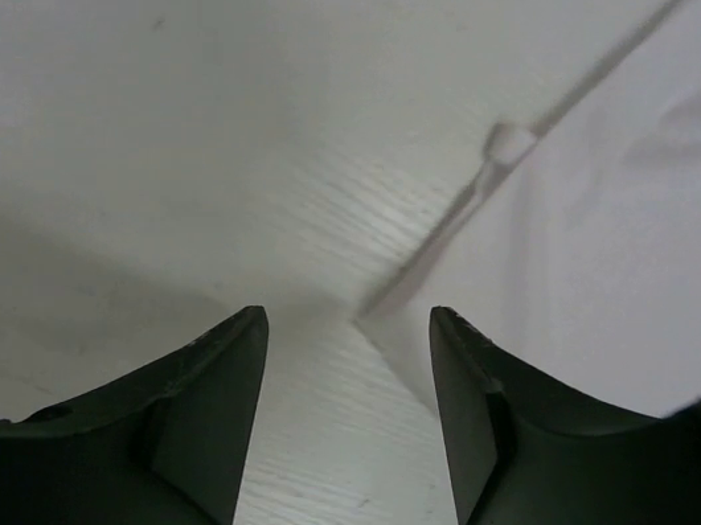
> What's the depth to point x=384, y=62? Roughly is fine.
0.19 m.
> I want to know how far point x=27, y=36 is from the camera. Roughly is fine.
0.16 m.
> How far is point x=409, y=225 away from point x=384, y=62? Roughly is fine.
0.06 m.
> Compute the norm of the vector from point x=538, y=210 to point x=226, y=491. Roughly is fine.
0.17 m.
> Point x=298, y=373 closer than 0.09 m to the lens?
No.
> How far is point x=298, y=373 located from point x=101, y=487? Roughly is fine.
0.13 m.
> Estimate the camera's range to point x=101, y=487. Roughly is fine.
0.06 m.
